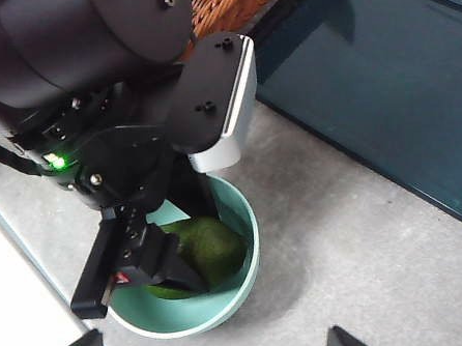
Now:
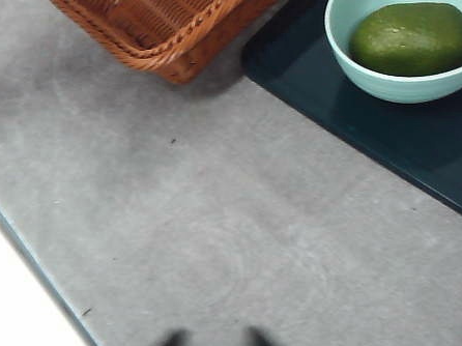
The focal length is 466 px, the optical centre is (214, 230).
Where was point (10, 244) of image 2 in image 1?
[17, 252]
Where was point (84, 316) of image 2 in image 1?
hidden
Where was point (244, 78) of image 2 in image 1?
hidden
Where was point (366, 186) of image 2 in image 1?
[345, 183]
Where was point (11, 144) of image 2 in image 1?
hidden
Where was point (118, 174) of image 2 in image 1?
hidden
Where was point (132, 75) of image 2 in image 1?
hidden
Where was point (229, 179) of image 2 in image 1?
hidden
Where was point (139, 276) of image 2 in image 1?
hidden
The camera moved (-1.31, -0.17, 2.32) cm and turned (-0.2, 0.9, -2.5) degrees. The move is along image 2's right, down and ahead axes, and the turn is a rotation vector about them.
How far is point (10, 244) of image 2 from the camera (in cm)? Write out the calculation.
Match in image 1: (17, 252)
Lens distortion: small
Corrected for the turn = (17, 252) rotated by (0.2, -0.9, 2.5) degrees = (8, 242)
Shift in x = 8 - 10 = -2 px, too small to triangulate
Depth ≈ 40.2 cm
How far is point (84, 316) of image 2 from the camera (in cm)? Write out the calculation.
Match in image 1: hidden, so can't triangulate
Depth ≈ 35.4 cm
